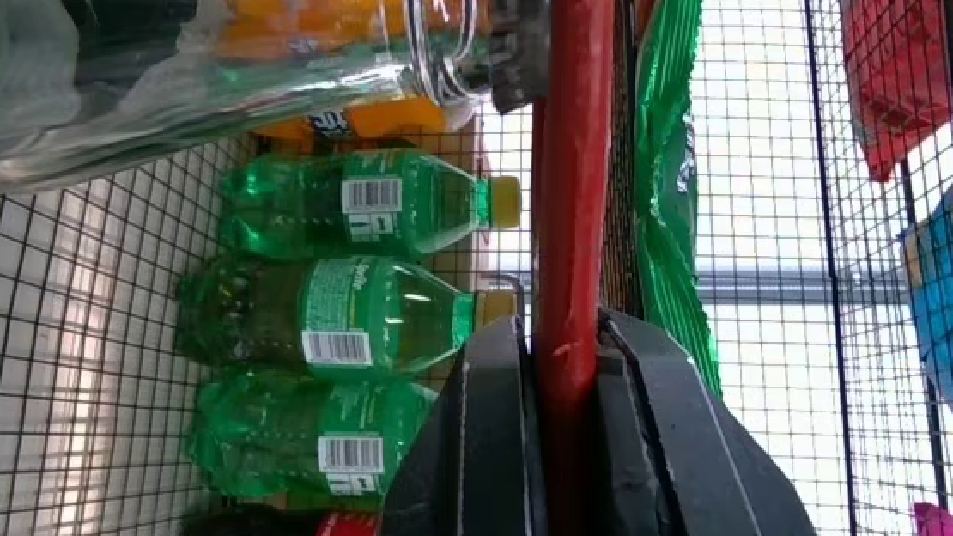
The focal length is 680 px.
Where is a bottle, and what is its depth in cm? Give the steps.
Location: (352, 316)
Opposite edges: (345, 258), (345, 380)
Apparent size = 380 - 258 = 122 px
Real size: about 5.9 cm
Depth = focal length * real size / apparent size = 680 * 5.9 / 122 = 32.9 cm
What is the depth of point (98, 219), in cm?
26.2
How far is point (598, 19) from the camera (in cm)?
6.2
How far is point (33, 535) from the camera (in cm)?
22.6
